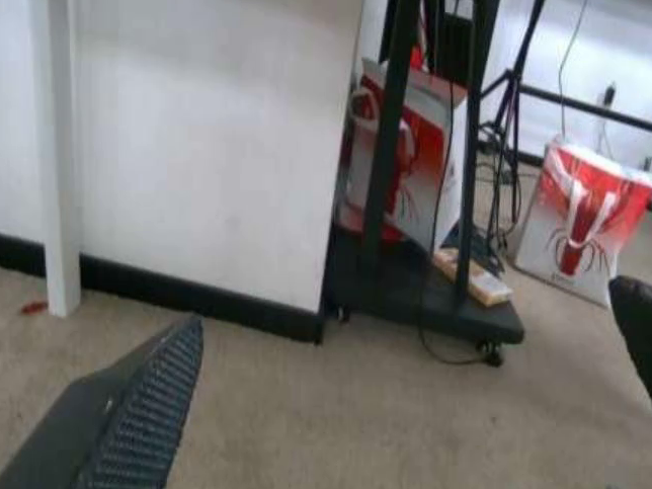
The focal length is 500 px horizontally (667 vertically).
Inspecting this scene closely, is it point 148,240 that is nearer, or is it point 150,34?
point 150,34

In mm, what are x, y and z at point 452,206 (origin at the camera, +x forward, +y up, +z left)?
(1025, 59, -268)

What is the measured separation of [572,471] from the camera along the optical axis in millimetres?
787

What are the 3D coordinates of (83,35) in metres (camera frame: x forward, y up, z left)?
(0.816, 0.246, 0.379)

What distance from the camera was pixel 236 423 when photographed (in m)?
0.737

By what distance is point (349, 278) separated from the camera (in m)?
1.000

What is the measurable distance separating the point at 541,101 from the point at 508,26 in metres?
0.379

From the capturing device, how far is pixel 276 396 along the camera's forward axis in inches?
31.44

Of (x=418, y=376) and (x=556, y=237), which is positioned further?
(x=556, y=237)

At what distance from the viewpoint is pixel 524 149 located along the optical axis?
284.3 centimetres

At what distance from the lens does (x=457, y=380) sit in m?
0.932

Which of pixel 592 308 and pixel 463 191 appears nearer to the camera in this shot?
pixel 463 191

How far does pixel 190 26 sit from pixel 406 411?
23.09 inches

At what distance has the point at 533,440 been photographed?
830 mm

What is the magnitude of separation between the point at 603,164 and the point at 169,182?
1.158 metres

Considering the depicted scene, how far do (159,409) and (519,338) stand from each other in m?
0.989

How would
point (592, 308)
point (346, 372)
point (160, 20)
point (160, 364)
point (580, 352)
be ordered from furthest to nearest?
point (592, 308) → point (580, 352) → point (346, 372) → point (160, 20) → point (160, 364)

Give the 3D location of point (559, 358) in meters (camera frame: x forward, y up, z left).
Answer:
(1.079, -0.196, -0.534)

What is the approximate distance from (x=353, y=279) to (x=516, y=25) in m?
2.104

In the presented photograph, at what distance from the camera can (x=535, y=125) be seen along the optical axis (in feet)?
9.159

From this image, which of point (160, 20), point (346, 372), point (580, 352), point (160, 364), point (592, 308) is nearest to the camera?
point (160, 364)

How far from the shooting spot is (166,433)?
9.8cm

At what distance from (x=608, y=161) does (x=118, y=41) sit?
4.079 ft
